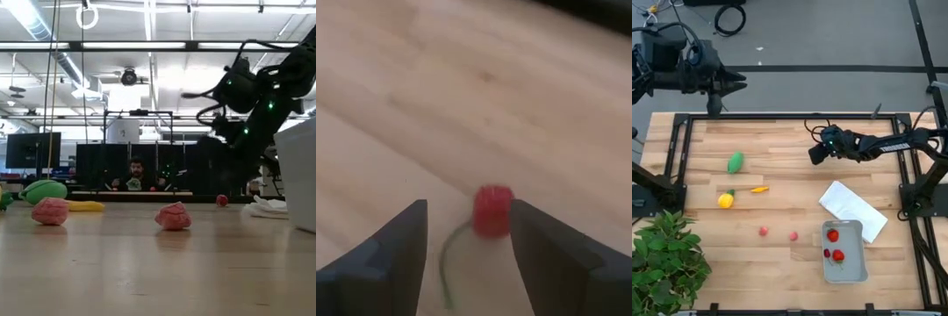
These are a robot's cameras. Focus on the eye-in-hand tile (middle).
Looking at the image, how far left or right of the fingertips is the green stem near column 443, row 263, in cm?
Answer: Left: 1.1 cm.
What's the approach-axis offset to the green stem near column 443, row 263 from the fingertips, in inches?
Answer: 0.5 in.
